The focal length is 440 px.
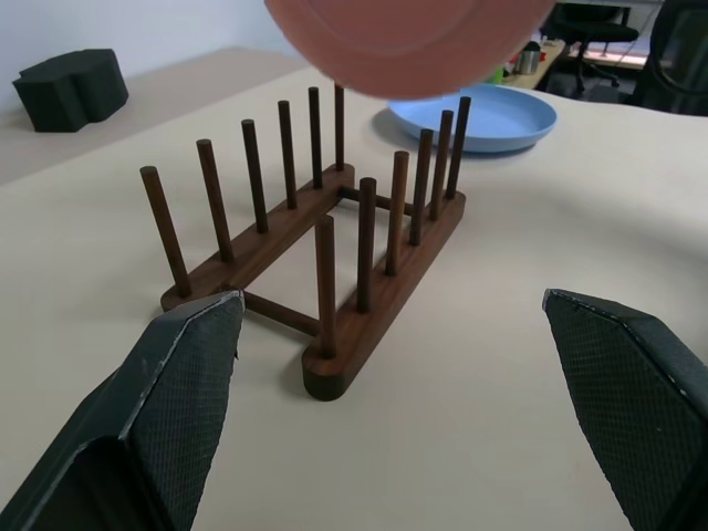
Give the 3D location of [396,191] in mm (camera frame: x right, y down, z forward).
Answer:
(22, -40, 235)

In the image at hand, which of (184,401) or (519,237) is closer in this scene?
(184,401)

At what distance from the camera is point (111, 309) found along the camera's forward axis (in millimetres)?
265

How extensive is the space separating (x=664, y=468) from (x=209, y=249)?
0.30 meters

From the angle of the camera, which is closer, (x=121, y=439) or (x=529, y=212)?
(x=121, y=439)

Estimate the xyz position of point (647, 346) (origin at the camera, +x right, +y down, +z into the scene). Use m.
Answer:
(0.046, 0.013, 0.070)

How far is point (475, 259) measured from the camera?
311 millimetres

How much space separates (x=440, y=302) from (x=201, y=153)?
0.534 ft

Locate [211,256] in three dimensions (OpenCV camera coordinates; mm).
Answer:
(-91, -7, 285)

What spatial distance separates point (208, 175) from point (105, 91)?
0.40 metres

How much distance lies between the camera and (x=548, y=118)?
50.6 centimetres

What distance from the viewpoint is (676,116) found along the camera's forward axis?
55.6 cm

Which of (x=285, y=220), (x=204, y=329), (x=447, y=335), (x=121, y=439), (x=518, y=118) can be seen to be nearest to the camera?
(x=121, y=439)

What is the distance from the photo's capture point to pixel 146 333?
0.242ft

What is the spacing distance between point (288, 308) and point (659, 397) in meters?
0.20

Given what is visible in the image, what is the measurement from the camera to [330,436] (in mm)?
200

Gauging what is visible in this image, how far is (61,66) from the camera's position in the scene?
0.50 meters

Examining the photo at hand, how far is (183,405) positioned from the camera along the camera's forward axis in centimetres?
7.0

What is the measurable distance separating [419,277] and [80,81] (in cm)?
45.7

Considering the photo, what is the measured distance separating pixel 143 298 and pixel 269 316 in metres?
0.09

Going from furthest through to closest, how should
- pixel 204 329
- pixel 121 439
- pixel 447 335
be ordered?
1. pixel 447 335
2. pixel 204 329
3. pixel 121 439

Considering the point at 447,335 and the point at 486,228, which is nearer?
the point at 447,335

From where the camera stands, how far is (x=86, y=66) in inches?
19.75
